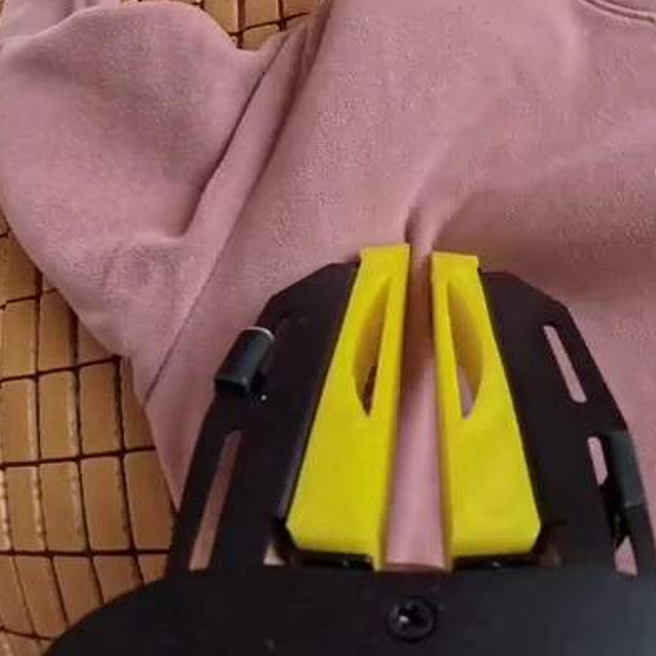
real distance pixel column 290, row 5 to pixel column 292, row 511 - 27.1cm
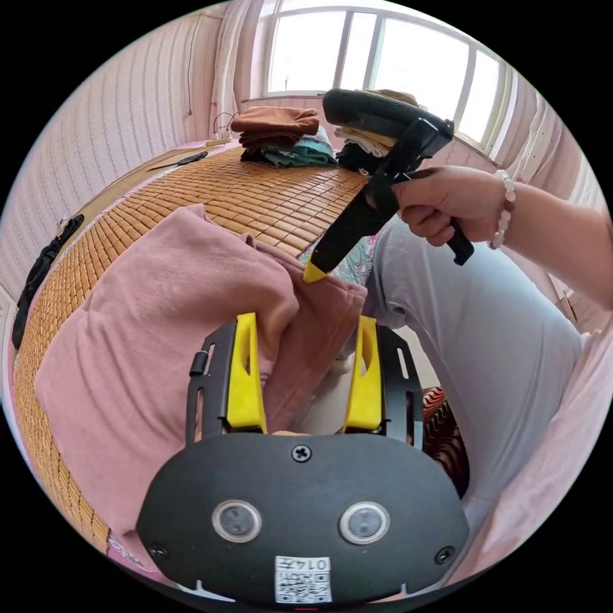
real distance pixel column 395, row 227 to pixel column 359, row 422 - 29.6cm
